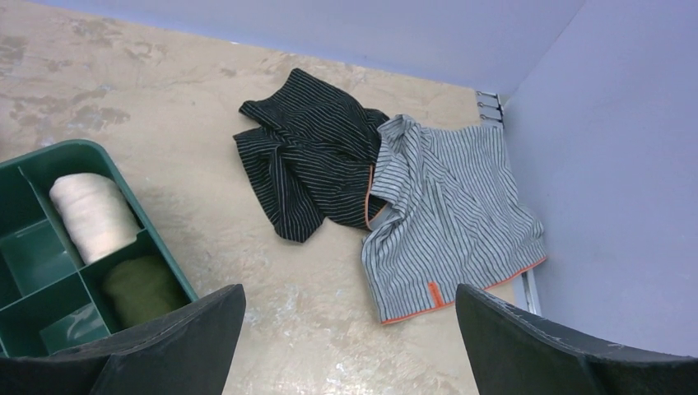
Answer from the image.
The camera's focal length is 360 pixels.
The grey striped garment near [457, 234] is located 323 mm from the end effector's fingertips.
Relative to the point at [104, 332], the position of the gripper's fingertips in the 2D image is higher.
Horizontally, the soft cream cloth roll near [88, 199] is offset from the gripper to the left.
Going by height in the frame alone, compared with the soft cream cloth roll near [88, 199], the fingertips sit lower.
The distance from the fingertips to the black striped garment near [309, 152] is 301 mm.
